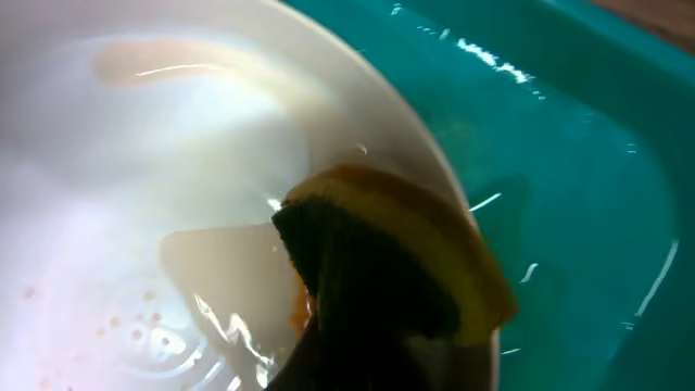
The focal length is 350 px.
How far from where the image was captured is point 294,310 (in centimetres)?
10.2

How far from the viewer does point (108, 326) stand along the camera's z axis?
104 mm

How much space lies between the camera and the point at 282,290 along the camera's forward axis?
4.03 inches

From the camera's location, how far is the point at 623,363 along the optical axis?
0.341ft

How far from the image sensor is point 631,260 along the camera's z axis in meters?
0.103

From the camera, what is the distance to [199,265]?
0.339ft

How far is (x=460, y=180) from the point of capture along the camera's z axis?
103 millimetres

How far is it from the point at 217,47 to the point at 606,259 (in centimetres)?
12.6

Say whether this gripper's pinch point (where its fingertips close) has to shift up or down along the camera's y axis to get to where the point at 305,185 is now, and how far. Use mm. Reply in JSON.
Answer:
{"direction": "up", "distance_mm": 37}

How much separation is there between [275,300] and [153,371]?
0.043 metres

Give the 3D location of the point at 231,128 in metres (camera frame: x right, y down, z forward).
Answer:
(-0.031, -0.018, 0.098)

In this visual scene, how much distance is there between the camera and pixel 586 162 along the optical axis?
10.2 cm

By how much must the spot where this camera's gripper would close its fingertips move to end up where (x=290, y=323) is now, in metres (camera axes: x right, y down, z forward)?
(-0.015, 0.003, 0.007)

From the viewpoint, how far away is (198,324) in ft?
0.343

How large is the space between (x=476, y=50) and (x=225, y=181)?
0.082 meters

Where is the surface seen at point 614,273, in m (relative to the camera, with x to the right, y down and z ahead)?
(0.080, 0.023, 0.103)

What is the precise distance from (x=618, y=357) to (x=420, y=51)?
108mm

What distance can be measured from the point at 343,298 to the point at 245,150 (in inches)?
1.93

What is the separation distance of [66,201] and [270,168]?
0.200 ft

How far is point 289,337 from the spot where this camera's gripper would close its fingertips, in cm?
1.9

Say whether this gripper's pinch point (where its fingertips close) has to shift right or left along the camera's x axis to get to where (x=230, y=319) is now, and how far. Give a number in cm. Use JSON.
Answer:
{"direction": "left", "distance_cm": 3.3}

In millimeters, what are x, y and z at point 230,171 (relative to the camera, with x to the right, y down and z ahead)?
(-32, -7, 100)
